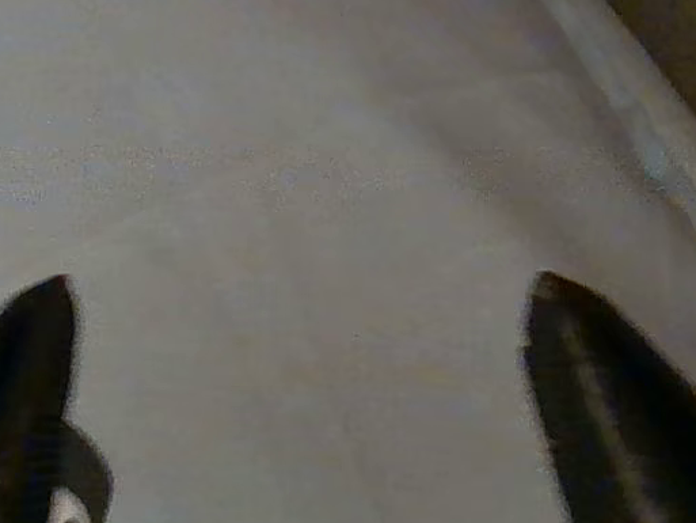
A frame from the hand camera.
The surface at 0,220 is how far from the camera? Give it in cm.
The distance between the lens and the surface at 0,220 is 21.8 centimeters.
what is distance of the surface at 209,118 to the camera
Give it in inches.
The surface at 209,118 has a depth from the camera of 8.8 inches.
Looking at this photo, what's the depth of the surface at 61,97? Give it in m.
Along the camera's viewing axis, the surface at 61,97 is 0.228 meters out.
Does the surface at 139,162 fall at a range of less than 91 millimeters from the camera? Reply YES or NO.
NO
